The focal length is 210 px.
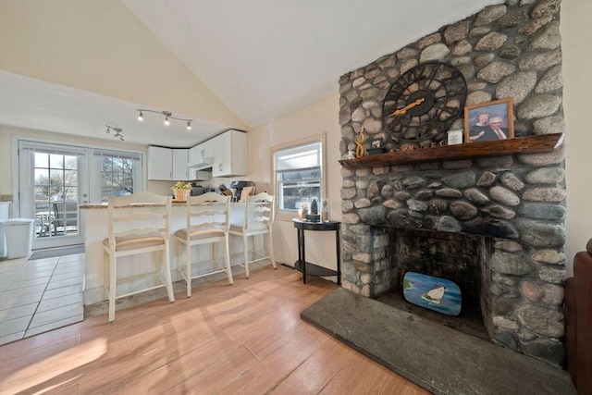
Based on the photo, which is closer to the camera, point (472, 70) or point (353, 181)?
point (472, 70)

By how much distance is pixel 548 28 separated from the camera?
4.32 ft

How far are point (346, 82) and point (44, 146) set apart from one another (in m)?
5.61

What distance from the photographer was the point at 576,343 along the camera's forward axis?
111 cm

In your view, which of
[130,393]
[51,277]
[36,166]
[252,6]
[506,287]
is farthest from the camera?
[36,166]

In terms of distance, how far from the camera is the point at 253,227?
3000 millimetres

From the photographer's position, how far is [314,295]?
225 centimetres

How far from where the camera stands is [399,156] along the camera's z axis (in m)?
1.75

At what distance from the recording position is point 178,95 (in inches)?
117

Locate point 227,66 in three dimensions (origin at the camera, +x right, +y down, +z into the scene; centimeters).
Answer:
(-91, -173, 279)

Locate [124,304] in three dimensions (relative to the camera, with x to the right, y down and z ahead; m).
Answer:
(-1.68, 1.05, 2.08)

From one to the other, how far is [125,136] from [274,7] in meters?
3.87

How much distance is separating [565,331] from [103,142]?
6.84 m

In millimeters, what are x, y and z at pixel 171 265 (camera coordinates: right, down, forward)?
(-1536, 845, 2627)

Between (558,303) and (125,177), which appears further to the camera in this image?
(125,177)

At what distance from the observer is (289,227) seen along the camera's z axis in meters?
3.18

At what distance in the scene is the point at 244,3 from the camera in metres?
2.06

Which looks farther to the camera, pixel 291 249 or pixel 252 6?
pixel 291 249

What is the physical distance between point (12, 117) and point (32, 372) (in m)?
3.99

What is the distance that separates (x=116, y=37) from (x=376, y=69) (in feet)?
9.78

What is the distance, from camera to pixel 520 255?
4.46ft

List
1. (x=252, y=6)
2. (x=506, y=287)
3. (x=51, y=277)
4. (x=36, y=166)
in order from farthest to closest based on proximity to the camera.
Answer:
(x=36, y=166), (x=51, y=277), (x=252, y=6), (x=506, y=287)

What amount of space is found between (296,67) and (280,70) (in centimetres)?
23
